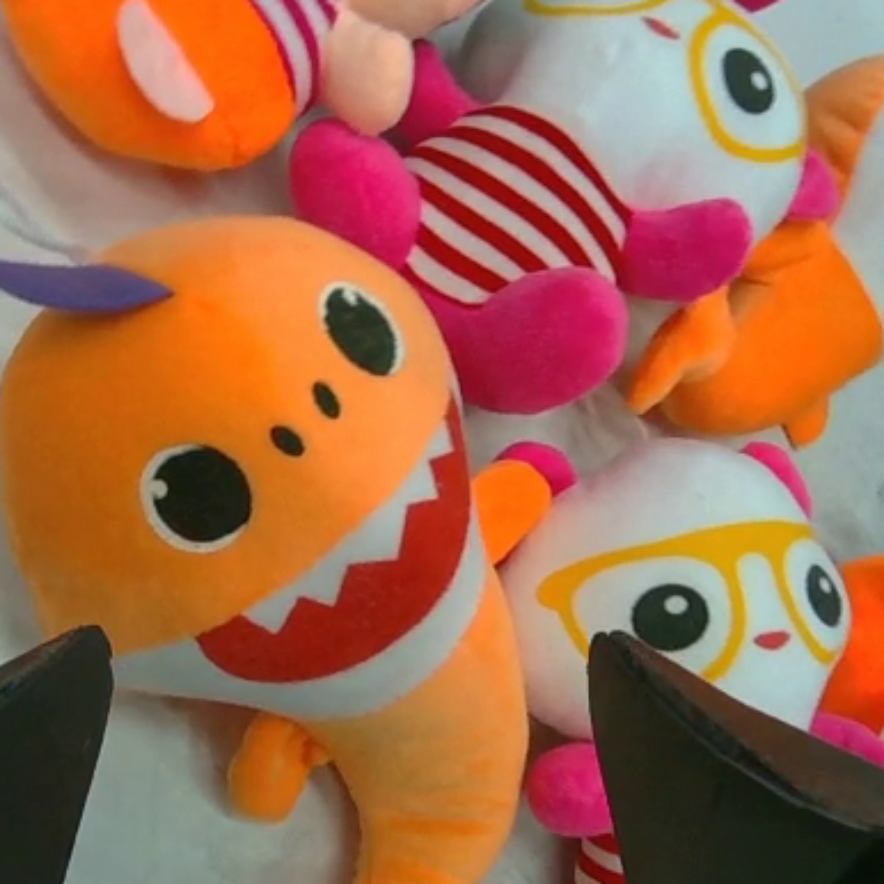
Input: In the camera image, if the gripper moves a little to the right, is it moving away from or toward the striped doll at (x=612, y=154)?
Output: Toward
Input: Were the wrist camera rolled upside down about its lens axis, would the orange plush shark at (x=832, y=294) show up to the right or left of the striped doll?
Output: Left
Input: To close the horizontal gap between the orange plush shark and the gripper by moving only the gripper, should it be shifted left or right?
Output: Right
